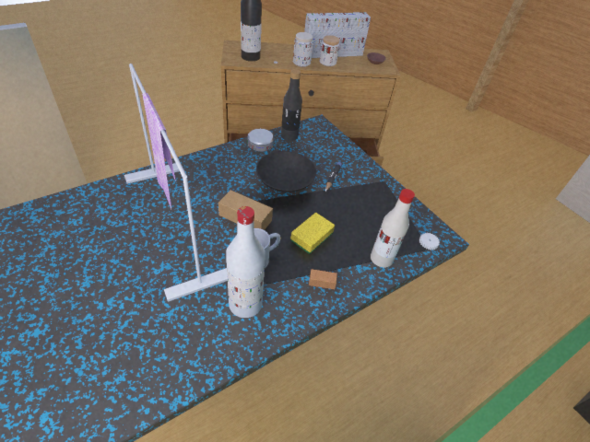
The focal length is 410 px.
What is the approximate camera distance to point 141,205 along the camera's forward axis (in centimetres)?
110.9

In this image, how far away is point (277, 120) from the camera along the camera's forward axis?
1.993 m

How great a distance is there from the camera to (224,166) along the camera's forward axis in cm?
125.1

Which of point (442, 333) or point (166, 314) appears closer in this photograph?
point (166, 314)

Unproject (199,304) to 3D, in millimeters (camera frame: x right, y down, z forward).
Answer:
(-215, 188, 922)

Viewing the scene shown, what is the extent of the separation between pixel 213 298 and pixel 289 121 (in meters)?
0.648

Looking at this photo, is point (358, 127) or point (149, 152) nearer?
point (149, 152)

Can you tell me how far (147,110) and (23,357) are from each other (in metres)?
0.556

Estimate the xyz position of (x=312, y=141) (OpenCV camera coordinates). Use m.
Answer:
(0.058, -0.269, 1.377)

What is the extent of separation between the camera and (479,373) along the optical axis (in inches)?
72.20

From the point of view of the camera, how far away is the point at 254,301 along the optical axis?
872 millimetres

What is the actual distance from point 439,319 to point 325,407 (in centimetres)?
72.8

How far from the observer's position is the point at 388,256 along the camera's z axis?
3.295ft

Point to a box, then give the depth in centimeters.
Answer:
(323, 279), 96.3 centimeters

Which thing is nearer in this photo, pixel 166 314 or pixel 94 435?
pixel 94 435

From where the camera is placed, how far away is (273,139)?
1.312 m

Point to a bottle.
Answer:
(291, 108)

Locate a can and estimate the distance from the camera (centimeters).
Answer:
(260, 140), 129.7 centimeters

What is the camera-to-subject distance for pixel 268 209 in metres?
1.072

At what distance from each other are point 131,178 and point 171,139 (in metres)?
1.714
